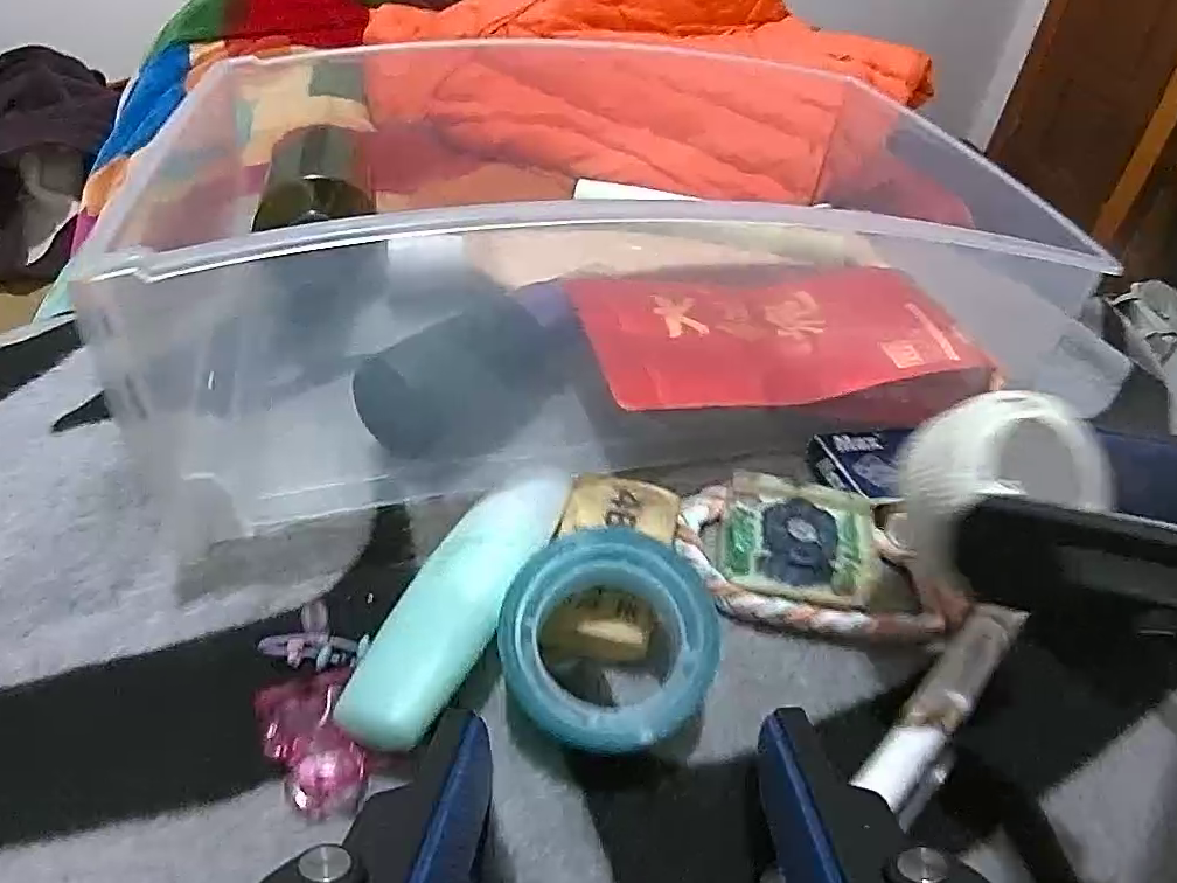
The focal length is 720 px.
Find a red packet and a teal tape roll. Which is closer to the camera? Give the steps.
Red packet: at (786, 338), depth ≈ 15.9 cm
Teal tape roll: at (591, 558), depth ≈ 13.0 cm
Comparison: 13.0 < 15.9
Closer: teal tape roll
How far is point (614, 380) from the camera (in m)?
0.153
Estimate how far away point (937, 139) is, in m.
0.221
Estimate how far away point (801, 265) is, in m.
0.141
